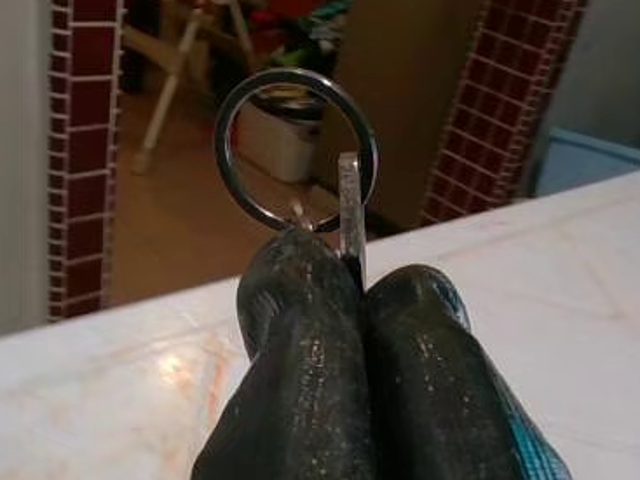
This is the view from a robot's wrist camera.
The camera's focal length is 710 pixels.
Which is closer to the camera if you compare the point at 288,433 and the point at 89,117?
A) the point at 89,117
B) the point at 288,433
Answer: B
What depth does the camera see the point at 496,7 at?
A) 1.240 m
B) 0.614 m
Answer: A
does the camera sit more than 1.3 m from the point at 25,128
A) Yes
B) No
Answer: B
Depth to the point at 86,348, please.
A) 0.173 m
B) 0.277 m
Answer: B
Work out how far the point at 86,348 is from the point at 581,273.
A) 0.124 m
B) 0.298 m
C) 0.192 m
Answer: B
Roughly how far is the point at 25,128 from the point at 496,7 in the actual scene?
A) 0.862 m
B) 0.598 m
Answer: A
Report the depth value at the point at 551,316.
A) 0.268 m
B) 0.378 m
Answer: B
